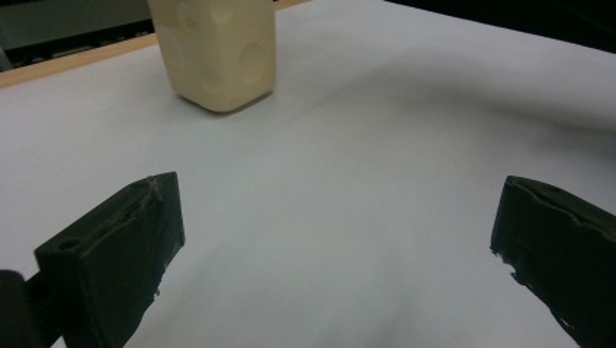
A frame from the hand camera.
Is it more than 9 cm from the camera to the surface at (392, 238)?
yes
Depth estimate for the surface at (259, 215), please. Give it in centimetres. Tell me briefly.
Its depth is about 19.9 cm.
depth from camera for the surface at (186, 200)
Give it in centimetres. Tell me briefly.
It's 20.6 cm away.
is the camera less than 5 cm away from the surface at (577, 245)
no
